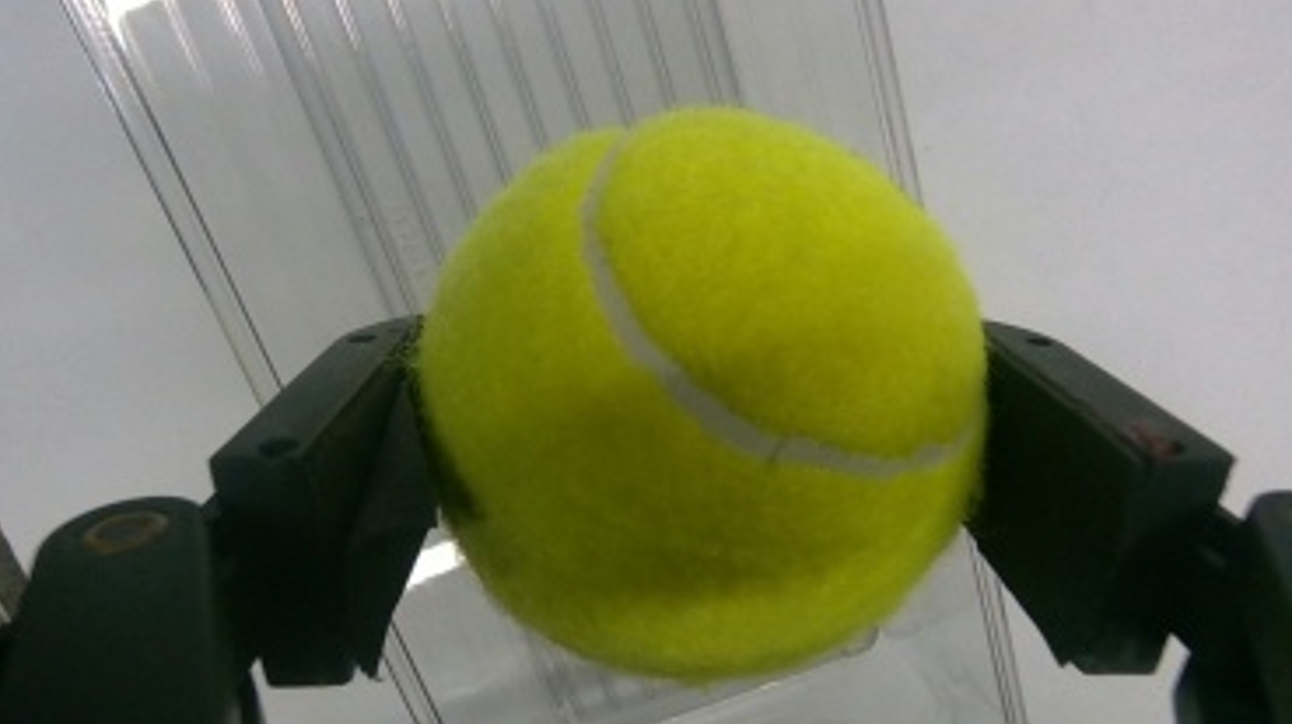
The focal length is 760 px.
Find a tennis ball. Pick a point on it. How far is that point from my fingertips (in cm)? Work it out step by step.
Where the fingertips would meet: at (692, 383), depth ≈ 10.8 cm
Tennis ball: at (698, 362), depth ≈ 8.1 cm
Ahead = object depth - fingertip depth = 8.1 - 10.8 = -2.7 cm
Right of the fingertips ≈ 0.0 cm
Down from the fingertips ≈ -0.1 cm
Straight-line distance = √(ahead² + right² + down²) = √((-2.7)² + 0.0² + (-0.1)²) = 2.7 cm
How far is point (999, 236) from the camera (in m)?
0.20
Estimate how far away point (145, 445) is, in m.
0.17
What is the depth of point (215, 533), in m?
0.07
